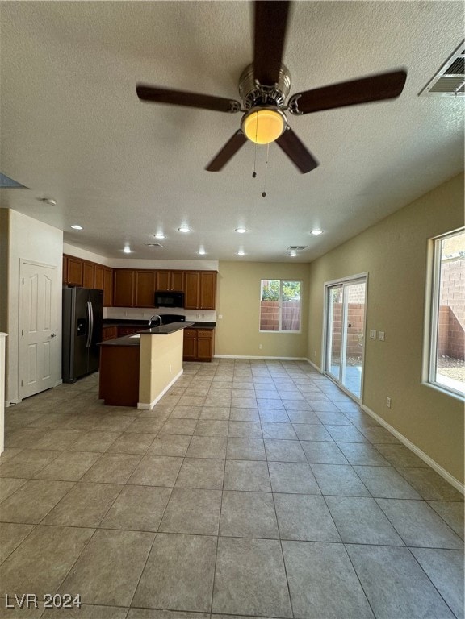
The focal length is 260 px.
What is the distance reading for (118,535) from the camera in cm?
162

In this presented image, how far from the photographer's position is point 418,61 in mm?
1236

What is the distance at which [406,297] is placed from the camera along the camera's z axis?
2.89 m

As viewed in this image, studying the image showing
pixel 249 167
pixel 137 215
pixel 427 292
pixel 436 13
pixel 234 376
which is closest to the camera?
pixel 436 13

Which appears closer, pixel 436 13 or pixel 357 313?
pixel 436 13

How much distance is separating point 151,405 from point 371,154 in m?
3.75

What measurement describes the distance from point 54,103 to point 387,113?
202cm

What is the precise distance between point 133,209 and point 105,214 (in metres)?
0.53

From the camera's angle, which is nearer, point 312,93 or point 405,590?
point 312,93

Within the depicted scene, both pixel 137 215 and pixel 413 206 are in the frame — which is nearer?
pixel 413 206

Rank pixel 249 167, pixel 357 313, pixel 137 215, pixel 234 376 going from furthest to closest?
pixel 234 376 > pixel 357 313 > pixel 137 215 > pixel 249 167

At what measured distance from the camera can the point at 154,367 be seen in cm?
370

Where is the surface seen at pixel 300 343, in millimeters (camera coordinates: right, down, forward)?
(1898, 955, 7121)

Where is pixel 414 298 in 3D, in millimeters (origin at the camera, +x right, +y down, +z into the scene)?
(1963, -118, 2760)

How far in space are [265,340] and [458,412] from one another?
5.09 metres

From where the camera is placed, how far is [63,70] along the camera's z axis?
1.33 metres

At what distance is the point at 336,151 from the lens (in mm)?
1953

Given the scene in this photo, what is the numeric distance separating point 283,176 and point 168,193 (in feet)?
4.12

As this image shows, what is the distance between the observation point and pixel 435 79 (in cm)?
132

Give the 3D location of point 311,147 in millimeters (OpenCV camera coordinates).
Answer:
(588, -1209, 1912)

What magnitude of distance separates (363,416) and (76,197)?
4.61 m

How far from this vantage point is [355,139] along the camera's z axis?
1807mm

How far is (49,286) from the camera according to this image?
165 inches
